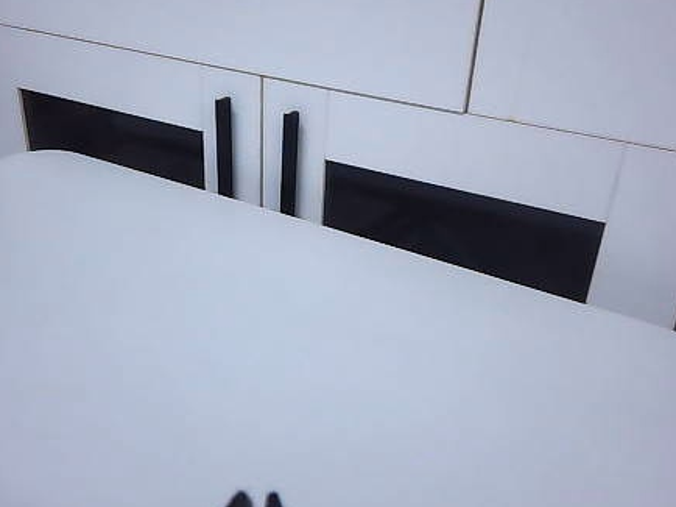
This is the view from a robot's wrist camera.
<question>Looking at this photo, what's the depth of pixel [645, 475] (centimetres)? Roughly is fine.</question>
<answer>41</answer>
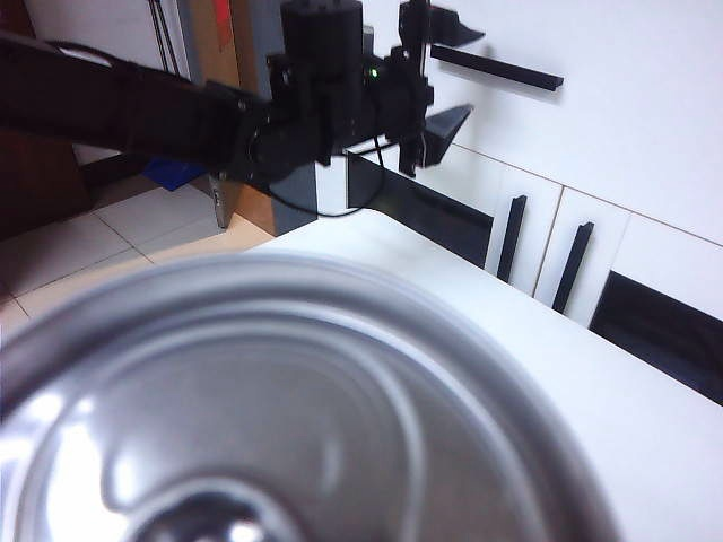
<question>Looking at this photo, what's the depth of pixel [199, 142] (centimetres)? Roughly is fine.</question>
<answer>33</answer>
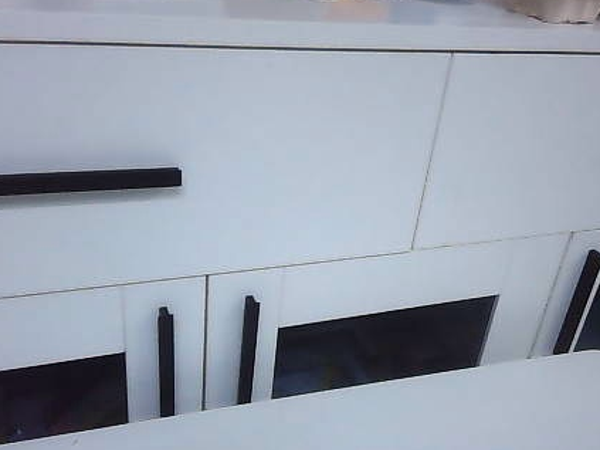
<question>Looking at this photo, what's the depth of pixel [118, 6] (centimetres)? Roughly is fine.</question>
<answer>45</answer>
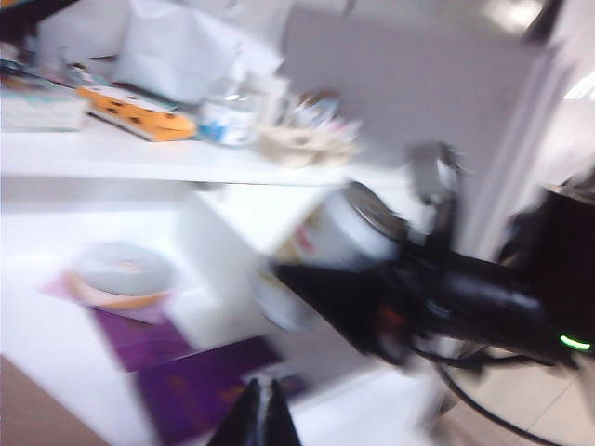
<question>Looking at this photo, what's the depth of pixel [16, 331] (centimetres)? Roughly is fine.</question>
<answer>43</answer>
